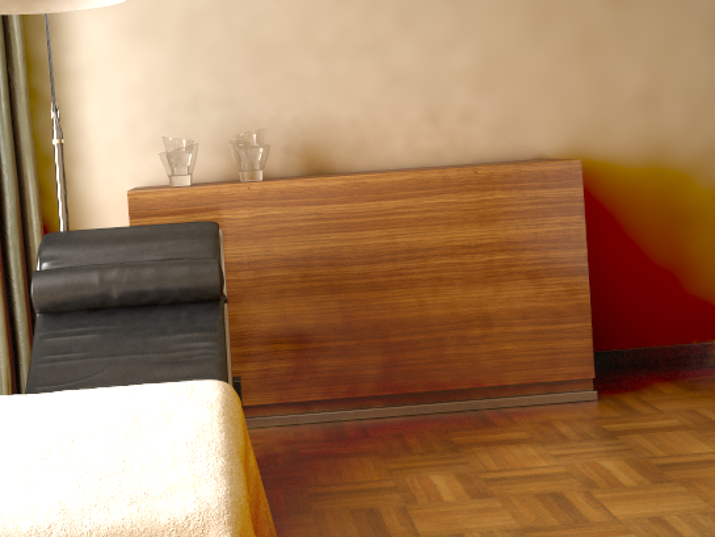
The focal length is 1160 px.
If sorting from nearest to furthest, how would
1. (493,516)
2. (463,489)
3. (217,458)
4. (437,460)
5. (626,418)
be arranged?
(217,458) < (493,516) < (463,489) < (437,460) < (626,418)

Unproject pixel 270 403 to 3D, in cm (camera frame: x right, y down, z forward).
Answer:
(-32, 49, 428)

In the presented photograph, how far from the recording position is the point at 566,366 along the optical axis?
173 inches

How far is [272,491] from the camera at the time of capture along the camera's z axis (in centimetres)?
351

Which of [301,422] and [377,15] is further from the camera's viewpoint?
[377,15]

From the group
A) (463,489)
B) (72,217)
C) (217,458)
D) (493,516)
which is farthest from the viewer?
(72,217)

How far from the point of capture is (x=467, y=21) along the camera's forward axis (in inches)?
183

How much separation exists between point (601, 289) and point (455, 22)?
48.8 inches

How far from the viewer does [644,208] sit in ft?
15.8

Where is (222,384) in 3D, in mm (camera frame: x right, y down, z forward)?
(-303, 256, 2605)

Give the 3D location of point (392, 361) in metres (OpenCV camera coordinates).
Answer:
(0.13, 0.34, 4.31)

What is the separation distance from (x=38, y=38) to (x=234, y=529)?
287 centimetres

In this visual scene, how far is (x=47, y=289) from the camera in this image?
3390mm

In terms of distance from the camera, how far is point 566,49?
4713 mm

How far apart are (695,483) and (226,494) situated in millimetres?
1676

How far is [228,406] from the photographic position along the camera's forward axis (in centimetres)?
250

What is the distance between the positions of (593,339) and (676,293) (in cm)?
39

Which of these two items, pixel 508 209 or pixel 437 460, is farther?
pixel 508 209

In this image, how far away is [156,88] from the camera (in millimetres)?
4539

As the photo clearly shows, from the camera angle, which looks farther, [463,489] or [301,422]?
[301,422]

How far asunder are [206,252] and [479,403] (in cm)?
133

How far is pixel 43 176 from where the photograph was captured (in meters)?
4.52

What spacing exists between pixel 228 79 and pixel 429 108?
0.82 meters
